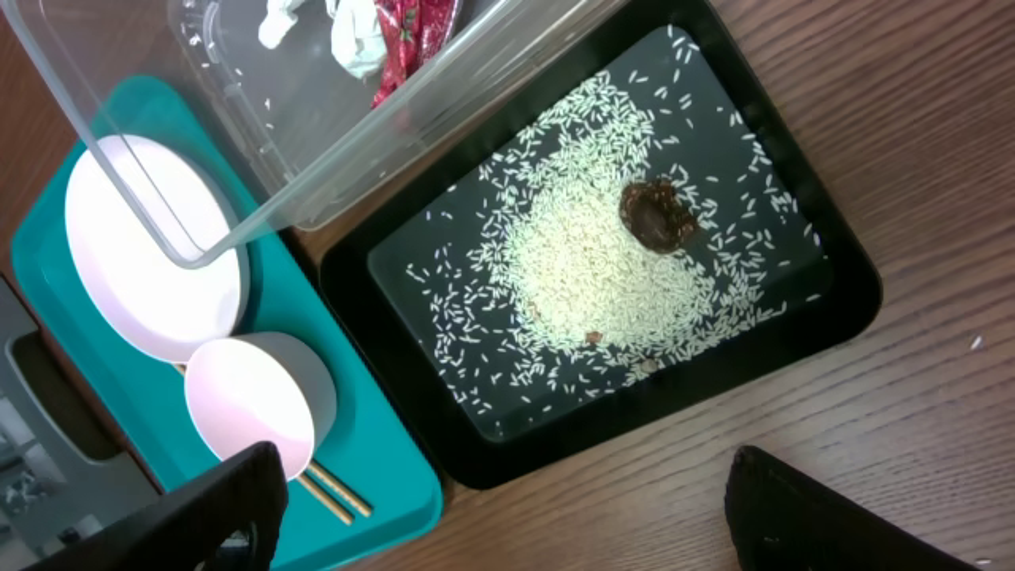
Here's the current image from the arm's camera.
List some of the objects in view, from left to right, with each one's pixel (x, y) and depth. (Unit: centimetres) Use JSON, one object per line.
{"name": "white bowl", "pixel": [165, 310], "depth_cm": 44.0}
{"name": "white bowl", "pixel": [241, 392], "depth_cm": 42.1}
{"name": "clear plastic container", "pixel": [310, 132], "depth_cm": 34.3}
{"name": "wooden chopsticks", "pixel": [314, 470], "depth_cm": 43.5}
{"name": "black tray", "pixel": [357, 281], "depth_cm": 35.5}
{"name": "crumpled white tissue", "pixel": [359, 45], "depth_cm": 28.7}
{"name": "teal tray", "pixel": [368, 446], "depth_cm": 41.3}
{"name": "white rice pile", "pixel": [555, 292], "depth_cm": 31.7}
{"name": "brown food piece", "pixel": [652, 211], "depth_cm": 26.2}

